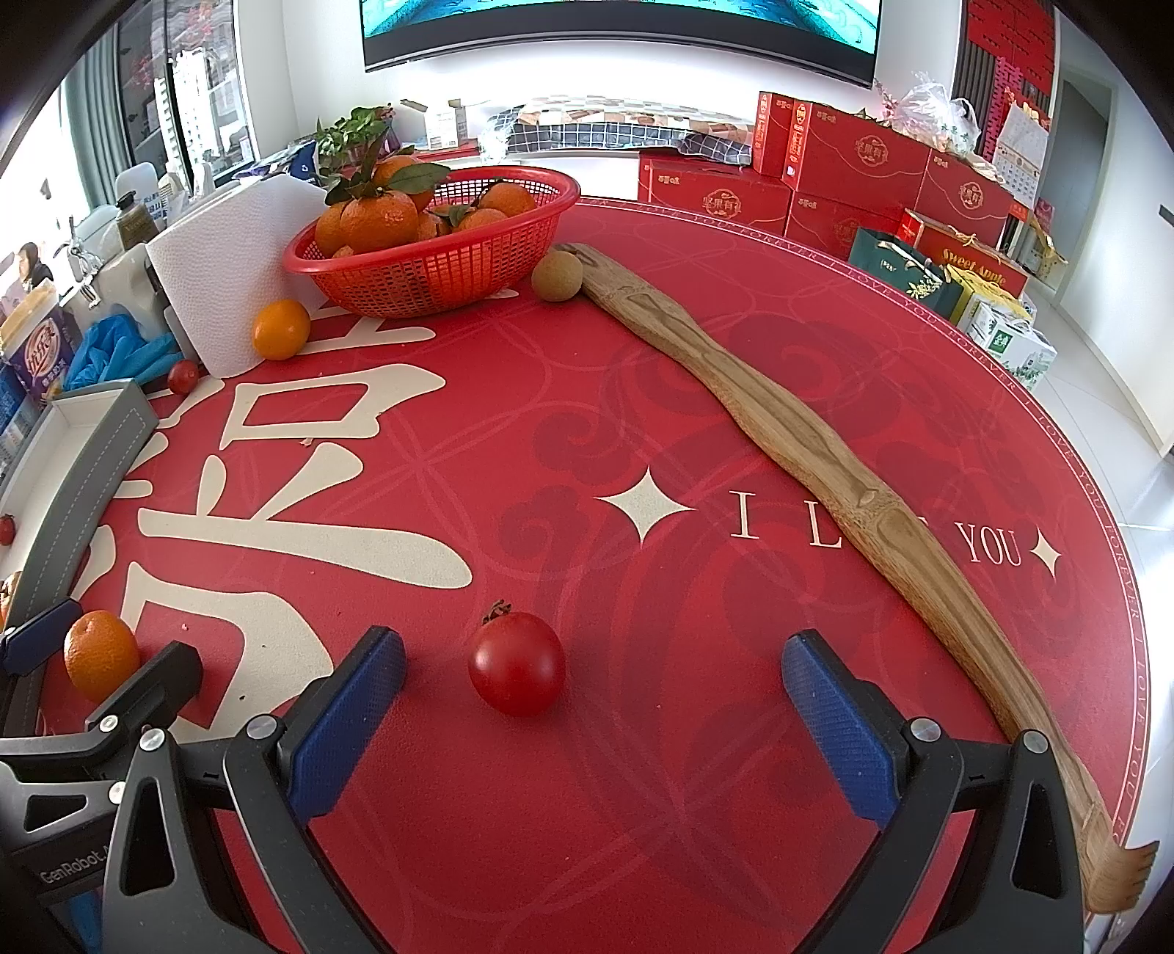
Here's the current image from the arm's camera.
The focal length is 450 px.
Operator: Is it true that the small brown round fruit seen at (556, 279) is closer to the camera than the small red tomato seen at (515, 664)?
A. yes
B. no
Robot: B.
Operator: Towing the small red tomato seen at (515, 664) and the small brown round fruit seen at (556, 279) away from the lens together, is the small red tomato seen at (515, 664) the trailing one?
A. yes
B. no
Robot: A.
